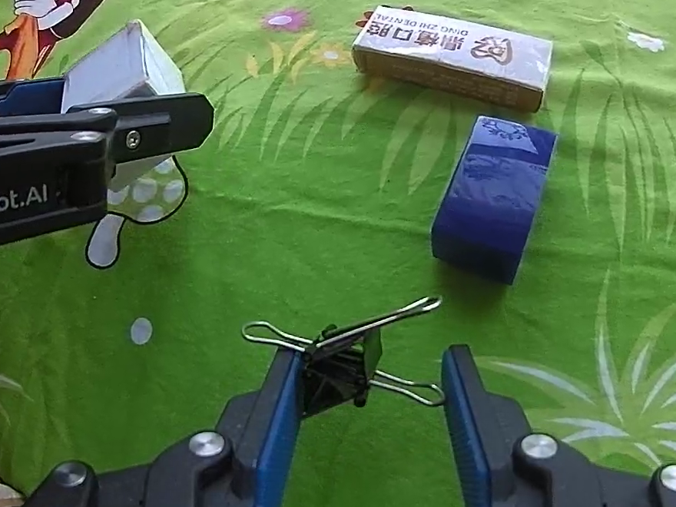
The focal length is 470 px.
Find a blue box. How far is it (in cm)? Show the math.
Position in the image: (489, 207)
Endpoints: (450, 182), (536, 211)
Span in the image = sqrt((536 - 450)^2 + (211 - 182)^2) = 91 px
True span: about 2.7 cm
Distance from the camera = focal length * true span / span in the image = 470 * 2.7 / 91 = 13.9 cm
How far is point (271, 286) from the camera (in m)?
0.156
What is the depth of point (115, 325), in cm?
15.2
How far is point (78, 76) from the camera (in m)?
0.146
